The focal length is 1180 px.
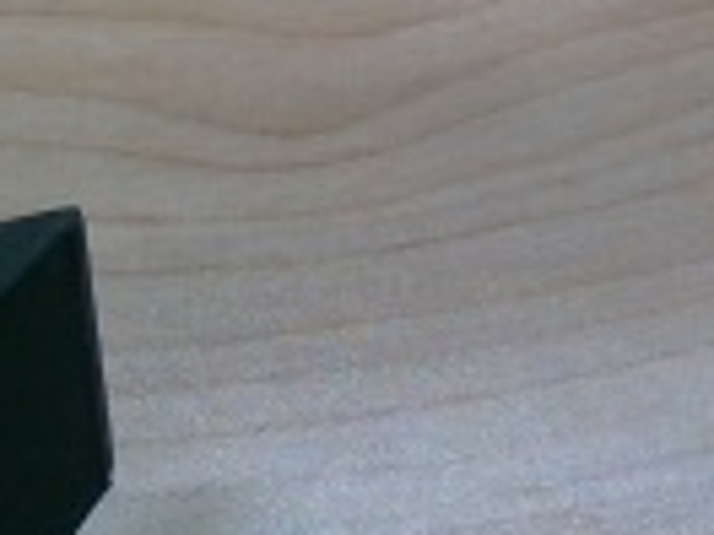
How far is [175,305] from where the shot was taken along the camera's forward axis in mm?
125

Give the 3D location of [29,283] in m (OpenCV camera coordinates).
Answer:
(-0.021, 0.001, 0.082)

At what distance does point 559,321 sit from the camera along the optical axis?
12.1 cm

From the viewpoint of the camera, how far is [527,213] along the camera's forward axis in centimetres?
12.8

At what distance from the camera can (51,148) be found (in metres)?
0.137

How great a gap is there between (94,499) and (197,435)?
0.053 feet

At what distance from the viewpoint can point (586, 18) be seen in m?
0.142

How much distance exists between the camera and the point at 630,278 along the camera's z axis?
0.123 metres

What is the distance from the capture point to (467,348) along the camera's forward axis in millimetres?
120

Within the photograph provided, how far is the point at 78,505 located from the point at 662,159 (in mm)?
73

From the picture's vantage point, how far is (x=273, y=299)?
125 mm

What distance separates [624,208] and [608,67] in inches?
0.81

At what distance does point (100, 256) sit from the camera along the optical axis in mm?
129

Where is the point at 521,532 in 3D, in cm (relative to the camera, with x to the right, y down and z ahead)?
(1.6, 2.5, 11.0)

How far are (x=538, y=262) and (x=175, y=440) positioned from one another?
4.0cm

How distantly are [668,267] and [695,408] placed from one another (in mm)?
16

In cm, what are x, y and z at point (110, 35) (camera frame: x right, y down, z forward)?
(-2.8, -2.8, 14.5)
